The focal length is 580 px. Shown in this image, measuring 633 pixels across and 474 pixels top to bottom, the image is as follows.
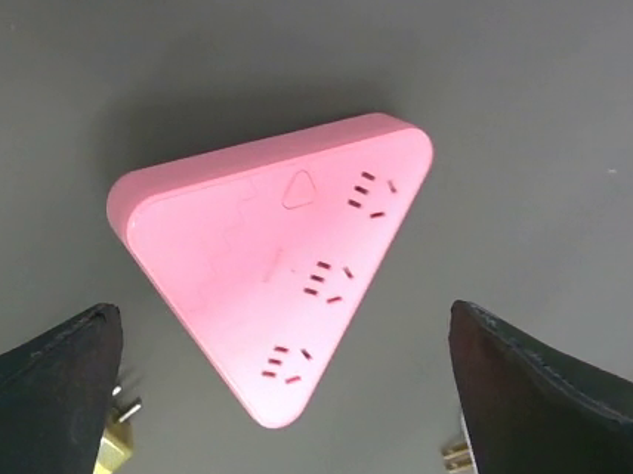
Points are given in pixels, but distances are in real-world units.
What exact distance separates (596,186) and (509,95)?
0.083 m

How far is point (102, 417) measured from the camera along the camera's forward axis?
13.0 centimetres

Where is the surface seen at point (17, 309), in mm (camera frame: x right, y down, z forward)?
(-129, 31, 240)

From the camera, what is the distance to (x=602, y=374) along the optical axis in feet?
0.321

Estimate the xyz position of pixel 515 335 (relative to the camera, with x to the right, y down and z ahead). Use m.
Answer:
(0.040, 0.020, 0.117)

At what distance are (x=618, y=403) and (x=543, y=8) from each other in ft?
0.822

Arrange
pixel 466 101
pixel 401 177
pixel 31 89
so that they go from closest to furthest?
pixel 31 89, pixel 401 177, pixel 466 101

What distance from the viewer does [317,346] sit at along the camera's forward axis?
0.260 metres

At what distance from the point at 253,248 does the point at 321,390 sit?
0.118m

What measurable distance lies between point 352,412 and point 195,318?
0.136 meters

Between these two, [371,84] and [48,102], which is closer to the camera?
[48,102]

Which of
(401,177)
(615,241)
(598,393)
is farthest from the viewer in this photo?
(615,241)

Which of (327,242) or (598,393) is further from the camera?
(327,242)

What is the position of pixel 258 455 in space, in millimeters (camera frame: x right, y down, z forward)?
(-32, 117, 307)

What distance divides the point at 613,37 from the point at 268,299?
224 millimetres

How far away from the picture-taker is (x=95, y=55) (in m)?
0.222

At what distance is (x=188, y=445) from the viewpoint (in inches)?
11.41

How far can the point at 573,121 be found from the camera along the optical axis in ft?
1.022

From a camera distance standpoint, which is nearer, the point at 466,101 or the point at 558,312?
the point at 466,101

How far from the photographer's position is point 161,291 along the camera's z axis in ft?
0.689

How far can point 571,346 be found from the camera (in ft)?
1.190

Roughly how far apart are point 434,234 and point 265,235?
11.2 centimetres

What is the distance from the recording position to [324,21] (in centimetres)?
24.9
